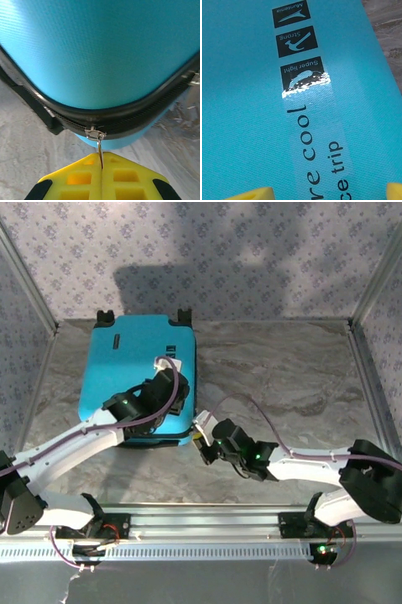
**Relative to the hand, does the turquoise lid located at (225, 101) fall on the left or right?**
left

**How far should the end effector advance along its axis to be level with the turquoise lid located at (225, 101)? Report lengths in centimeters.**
5.3cm

